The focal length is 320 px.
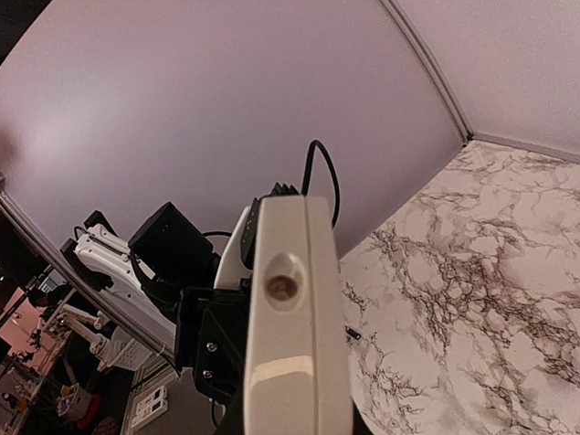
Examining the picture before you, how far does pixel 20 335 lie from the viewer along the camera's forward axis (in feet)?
8.019

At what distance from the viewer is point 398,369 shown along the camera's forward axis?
1.322ft

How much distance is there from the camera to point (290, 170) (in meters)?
0.702

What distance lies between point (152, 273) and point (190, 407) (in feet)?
0.971

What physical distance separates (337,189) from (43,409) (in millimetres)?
3225

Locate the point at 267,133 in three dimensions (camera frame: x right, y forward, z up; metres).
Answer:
(-0.049, 0.668, 0.182)

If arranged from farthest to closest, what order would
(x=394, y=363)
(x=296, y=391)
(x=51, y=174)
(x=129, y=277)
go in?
(x=51, y=174), (x=394, y=363), (x=129, y=277), (x=296, y=391)

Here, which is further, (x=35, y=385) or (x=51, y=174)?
(x=35, y=385)

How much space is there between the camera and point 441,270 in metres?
0.487

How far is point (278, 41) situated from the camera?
0.611m

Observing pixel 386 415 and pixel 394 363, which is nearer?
pixel 386 415

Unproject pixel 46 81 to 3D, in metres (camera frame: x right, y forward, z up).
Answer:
(-0.559, 0.525, 0.312)

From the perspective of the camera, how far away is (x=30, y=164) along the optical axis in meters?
0.573

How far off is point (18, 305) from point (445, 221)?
4209mm

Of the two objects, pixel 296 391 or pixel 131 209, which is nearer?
pixel 296 391

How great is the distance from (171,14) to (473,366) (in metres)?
0.825

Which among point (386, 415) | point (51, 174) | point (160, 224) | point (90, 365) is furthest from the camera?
point (90, 365)

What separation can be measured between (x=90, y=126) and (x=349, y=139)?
593 millimetres

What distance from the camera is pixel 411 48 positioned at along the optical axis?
67.0 cm

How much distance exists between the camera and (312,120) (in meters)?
0.678

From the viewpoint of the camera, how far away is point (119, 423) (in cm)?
97.1

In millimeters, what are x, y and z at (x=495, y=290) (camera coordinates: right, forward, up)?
(299, 384, -106)

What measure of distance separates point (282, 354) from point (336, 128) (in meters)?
0.685
